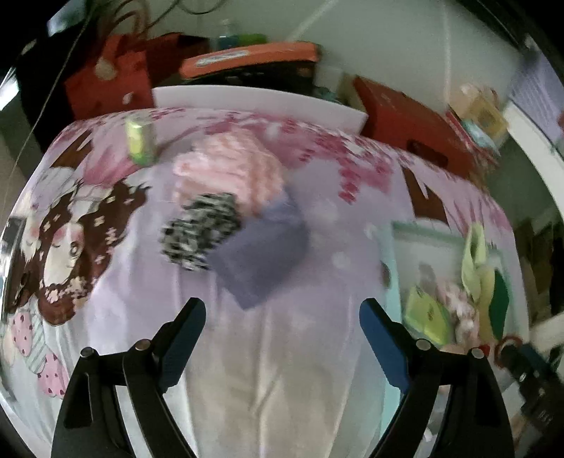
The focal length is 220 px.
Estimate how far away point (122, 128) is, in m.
0.26
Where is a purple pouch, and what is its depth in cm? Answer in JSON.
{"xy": [263, 257], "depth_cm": 15.9}
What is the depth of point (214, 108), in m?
0.33
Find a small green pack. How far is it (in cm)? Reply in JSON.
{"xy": [141, 144], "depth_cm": 20.2}
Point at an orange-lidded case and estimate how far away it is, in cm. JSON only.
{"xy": [247, 60], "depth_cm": 25.6}
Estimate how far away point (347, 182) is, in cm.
26.8
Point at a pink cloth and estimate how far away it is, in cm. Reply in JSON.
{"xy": [229, 169], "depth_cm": 20.6}
